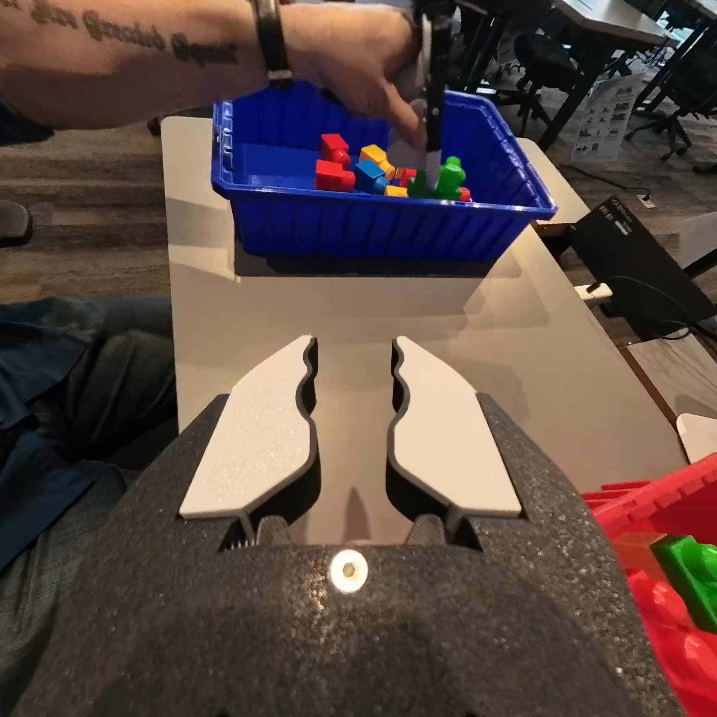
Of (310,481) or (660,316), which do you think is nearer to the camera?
(310,481)

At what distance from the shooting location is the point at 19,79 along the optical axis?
23.6 centimetres

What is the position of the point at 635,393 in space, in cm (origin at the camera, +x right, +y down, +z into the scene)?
(38.0, 4.8, 41.3)

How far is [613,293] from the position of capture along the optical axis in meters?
0.522

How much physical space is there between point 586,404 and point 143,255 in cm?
157.8

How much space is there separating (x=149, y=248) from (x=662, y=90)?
4.412 meters

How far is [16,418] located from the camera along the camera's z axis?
34.5 centimetres

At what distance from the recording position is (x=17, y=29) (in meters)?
0.217

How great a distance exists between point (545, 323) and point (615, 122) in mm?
2469

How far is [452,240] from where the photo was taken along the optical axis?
42.1 cm

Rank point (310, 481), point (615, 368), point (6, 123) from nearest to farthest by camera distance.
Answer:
point (310, 481)
point (6, 123)
point (615, 368)

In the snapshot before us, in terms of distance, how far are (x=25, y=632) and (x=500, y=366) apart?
56.7 cm

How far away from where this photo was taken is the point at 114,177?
143.7cm

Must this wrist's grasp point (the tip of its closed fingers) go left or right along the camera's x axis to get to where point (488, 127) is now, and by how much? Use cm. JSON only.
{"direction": "right", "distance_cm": 21.2}

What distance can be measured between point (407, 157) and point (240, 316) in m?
0.257

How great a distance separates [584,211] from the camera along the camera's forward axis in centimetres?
60.2

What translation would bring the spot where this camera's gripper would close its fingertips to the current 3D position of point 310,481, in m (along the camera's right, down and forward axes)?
(-0.010, 0.038, -0.071)

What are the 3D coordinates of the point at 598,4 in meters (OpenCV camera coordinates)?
(1.317, -1.939, 1.649)

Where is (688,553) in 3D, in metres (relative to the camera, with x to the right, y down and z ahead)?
(0.278, 0.164, 0.254)

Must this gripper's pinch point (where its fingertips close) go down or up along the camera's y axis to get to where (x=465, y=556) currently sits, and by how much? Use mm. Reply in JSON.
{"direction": "down", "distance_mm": 42}

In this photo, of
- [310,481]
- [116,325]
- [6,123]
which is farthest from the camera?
[116,325]

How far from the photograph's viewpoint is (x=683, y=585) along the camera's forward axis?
0.255 metres

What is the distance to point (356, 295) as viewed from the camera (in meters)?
0.393

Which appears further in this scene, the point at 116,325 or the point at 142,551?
the point at 116,325

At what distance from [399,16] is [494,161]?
28.4 centimetres

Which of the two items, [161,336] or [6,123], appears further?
[161,336]

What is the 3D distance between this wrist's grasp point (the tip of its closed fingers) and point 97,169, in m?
2.005
